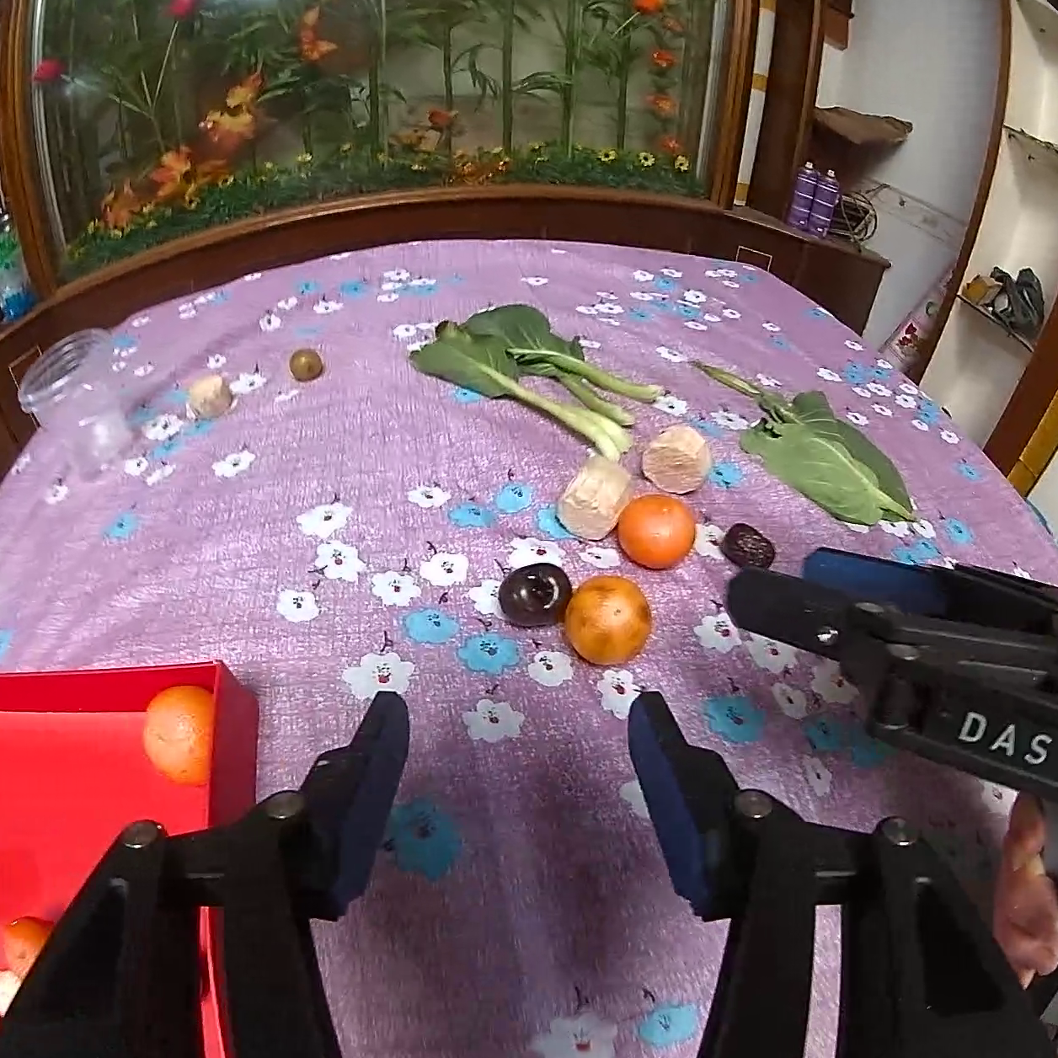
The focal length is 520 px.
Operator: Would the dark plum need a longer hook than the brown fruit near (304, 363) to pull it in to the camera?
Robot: no
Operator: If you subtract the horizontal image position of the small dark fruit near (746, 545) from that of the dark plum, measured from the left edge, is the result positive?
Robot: no
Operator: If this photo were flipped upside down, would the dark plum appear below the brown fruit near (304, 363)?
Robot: no
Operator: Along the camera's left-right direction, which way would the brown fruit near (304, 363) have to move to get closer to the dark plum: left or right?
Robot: right
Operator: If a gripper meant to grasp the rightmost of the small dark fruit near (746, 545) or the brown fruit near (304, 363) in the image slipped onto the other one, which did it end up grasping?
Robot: the brown fruit
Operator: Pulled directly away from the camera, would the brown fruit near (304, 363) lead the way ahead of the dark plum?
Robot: yes
